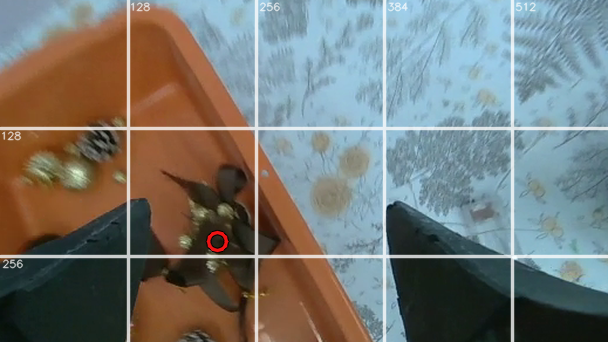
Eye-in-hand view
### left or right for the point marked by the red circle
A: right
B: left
B

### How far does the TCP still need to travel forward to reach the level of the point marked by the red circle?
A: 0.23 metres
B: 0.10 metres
B

